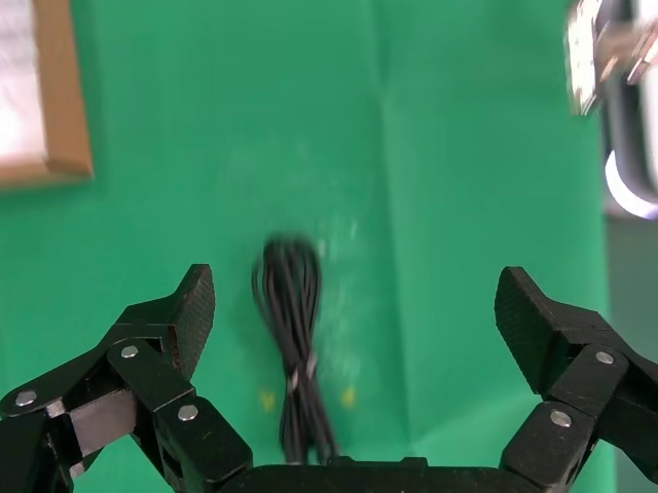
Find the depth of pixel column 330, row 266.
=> 13.0in
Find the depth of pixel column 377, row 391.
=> 13.1in
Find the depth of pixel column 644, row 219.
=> 12.1in
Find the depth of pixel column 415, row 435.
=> 13.1in
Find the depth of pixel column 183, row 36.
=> 13.2in
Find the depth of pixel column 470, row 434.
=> 12.9in
